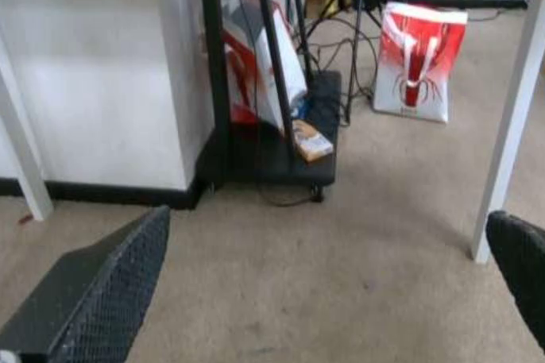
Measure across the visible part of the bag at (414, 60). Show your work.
True size ~ 26.2 cm
Edges: (379, 55), (451, 66)
Size in pixels = sqrt((451 - 379)**2 + (66 - 55)**2) = 73 px
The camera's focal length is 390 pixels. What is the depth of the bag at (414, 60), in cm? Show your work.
Depth = focal length * true size / size in pixels = 390 * 26.2 / 73 = 140.0 cm
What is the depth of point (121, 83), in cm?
99.3
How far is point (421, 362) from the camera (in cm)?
76.5
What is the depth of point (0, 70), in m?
0.953
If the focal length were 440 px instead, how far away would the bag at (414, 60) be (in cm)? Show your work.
Depth = focal length * true size / size in pixels = 440 * 26.2 / 73 = 157.9 cm
